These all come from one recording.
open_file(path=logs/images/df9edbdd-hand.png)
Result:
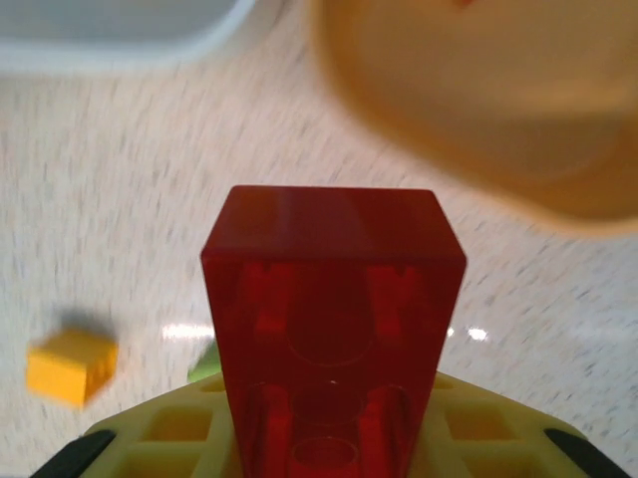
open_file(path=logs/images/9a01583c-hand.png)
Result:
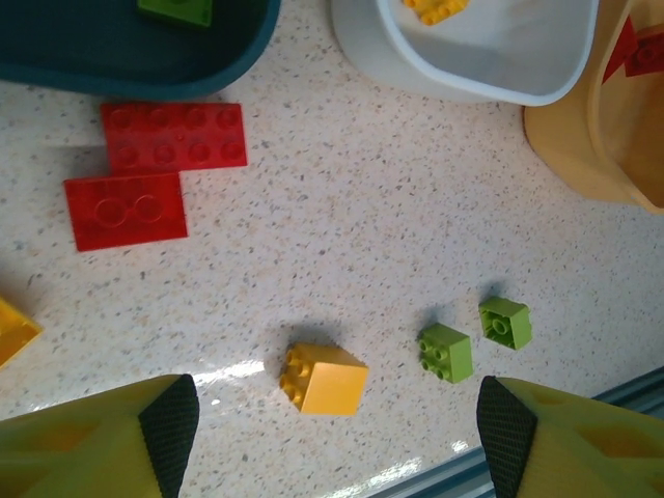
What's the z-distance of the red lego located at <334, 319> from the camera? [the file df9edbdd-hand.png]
About 4.9 centimeters.
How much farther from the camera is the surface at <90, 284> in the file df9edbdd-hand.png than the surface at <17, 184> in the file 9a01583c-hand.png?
7.2 centimeters.
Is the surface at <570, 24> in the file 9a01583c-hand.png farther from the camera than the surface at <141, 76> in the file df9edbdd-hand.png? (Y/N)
Y.
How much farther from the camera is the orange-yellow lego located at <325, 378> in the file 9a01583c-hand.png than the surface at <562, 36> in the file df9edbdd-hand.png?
5.1 centimeters.
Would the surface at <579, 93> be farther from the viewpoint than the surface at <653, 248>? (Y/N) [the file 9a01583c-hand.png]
N.
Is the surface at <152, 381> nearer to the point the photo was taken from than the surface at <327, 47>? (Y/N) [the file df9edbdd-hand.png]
N.
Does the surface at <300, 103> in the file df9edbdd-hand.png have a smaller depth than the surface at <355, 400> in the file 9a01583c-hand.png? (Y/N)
Y.
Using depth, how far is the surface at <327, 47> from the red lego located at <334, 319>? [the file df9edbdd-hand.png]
About 13.1 centimeters.
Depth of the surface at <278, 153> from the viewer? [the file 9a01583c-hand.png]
About 23.4 centimeters.
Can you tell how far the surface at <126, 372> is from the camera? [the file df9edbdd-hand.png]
About 26.6 centimeters.
